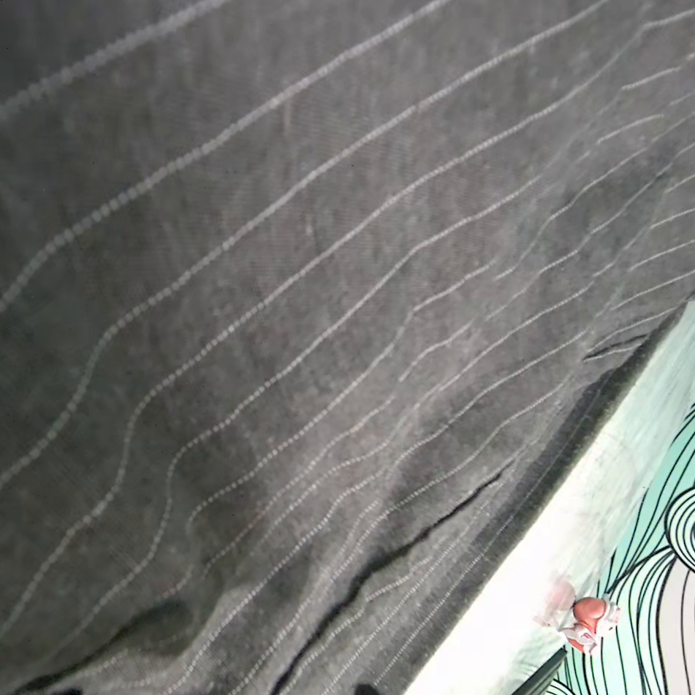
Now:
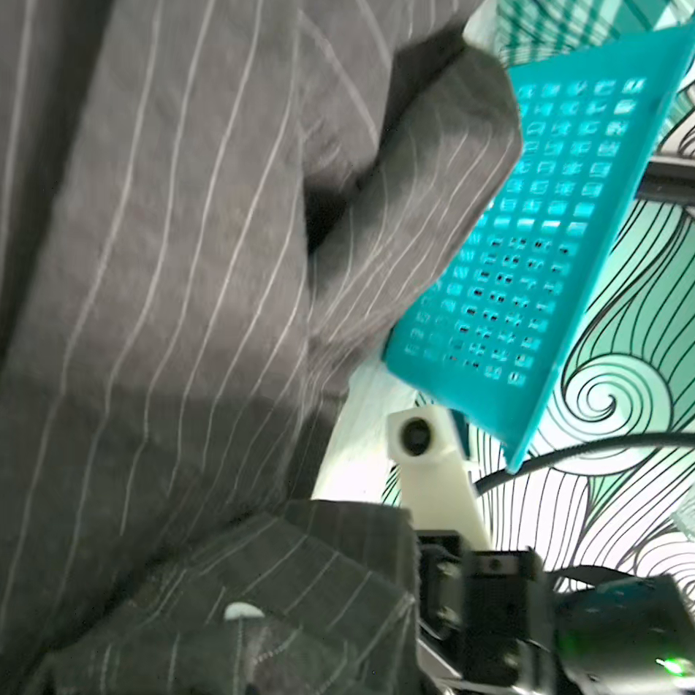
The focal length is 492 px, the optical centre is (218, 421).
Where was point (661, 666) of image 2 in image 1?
out of view
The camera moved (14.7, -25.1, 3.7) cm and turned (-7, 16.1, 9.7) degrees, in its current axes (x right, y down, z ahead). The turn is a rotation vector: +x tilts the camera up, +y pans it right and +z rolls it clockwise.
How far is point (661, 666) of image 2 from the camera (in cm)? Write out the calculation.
Match in image 1: out of view, so can't triangulate
Estimated depth ≈ 24.4 cm
